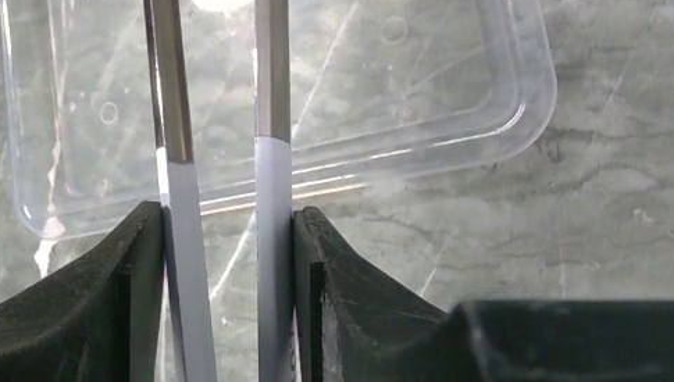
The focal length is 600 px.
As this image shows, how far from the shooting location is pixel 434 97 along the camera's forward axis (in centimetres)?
23.0

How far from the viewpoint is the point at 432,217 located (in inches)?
9.11

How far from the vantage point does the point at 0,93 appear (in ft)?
1.029

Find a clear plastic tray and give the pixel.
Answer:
(437,79)

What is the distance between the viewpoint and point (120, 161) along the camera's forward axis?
28.3 centimetres

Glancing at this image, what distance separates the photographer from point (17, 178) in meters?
0.309

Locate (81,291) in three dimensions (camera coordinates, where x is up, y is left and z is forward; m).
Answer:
(-0.015, 0.038, 0.087)

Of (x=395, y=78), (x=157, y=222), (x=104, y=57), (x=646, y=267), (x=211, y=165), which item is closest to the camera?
(x=157, y=222)

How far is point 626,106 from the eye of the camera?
208mm

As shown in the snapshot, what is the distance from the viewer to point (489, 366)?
0.122 feet

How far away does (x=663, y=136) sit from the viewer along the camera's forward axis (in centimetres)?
20.5

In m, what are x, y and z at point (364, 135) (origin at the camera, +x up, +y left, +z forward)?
(0.022, -0.010, 0.240)

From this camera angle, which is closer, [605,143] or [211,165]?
[605,143]

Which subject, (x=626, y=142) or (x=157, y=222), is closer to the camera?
(x=157, y=222)

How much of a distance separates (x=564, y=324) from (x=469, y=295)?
197 millimetres

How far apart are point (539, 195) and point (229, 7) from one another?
0.489ft

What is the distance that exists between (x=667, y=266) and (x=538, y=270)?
1.48 inches

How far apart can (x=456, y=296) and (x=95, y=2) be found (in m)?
0.221
